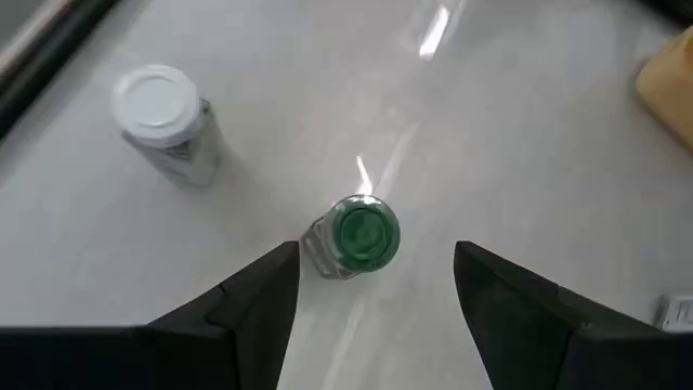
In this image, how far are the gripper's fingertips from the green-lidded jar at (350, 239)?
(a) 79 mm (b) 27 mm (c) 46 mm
a
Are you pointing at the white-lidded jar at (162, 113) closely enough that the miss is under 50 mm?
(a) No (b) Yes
a
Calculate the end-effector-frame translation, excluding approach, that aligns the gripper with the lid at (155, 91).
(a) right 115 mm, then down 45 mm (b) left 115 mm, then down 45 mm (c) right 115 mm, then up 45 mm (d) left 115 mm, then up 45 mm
d
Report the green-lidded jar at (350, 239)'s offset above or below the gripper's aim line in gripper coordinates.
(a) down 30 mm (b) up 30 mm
a
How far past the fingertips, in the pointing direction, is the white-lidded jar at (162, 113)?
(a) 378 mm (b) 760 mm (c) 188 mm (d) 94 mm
d
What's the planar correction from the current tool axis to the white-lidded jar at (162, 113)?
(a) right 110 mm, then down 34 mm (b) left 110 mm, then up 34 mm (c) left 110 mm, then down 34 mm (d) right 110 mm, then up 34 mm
b
